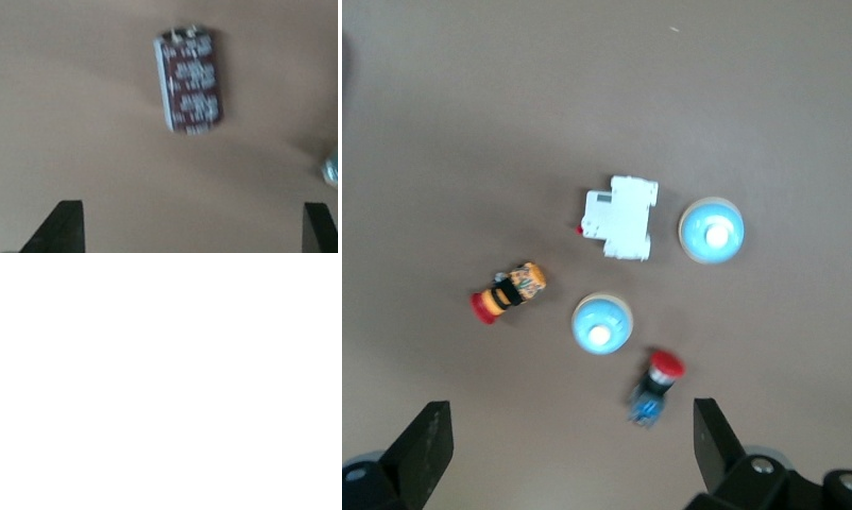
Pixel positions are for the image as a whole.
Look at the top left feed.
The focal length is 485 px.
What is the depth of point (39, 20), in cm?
25.2
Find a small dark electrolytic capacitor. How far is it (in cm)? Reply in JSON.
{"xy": [190, 79], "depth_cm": 23.3}
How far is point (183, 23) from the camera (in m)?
0.247
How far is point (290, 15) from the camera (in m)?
0.241
